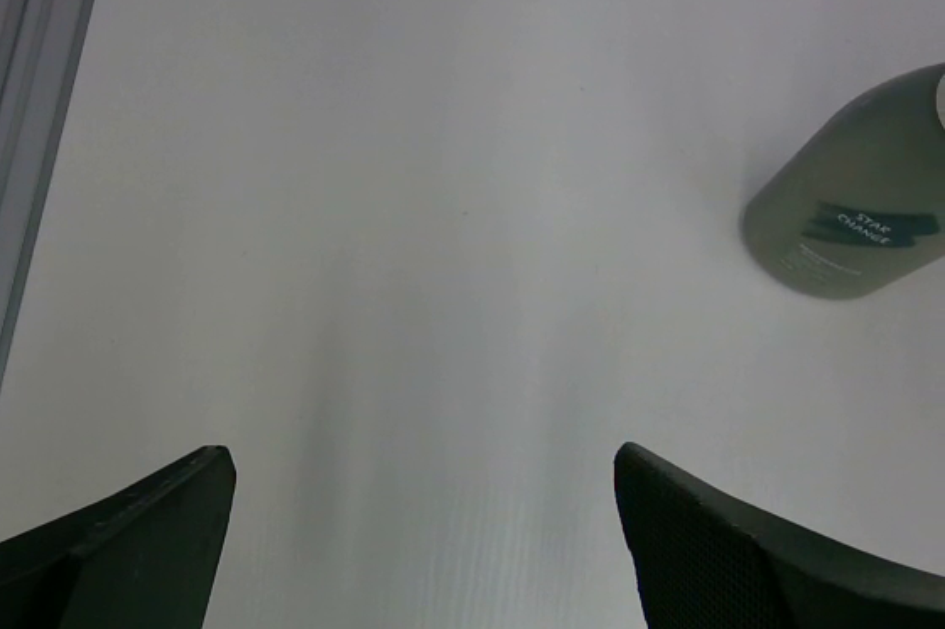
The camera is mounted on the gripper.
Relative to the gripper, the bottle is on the right.
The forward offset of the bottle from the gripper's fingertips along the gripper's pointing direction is 173 millimetres.
